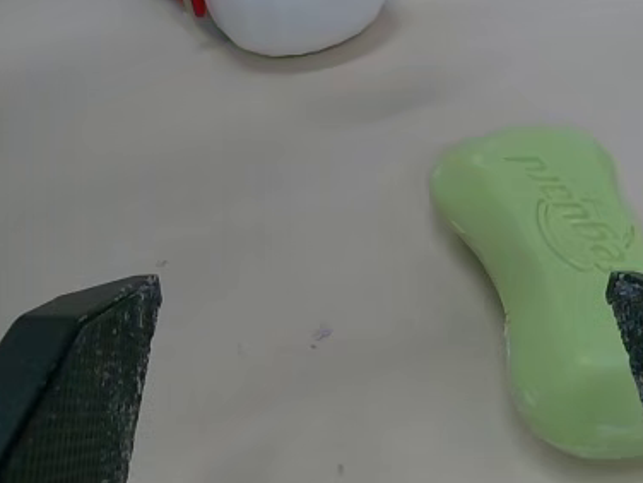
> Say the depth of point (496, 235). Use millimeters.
Looks like 153 millimeters.
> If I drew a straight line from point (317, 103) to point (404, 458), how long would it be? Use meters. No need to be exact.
0.12 meters or so.
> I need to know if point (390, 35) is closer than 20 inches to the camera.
Yes.
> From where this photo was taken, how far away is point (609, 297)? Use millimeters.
The depth is 103 millimeters.
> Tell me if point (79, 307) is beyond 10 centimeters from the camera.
No.
